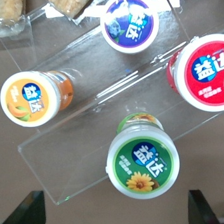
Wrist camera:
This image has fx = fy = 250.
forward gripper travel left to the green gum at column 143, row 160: 2.7 cm
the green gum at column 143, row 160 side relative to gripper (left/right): right
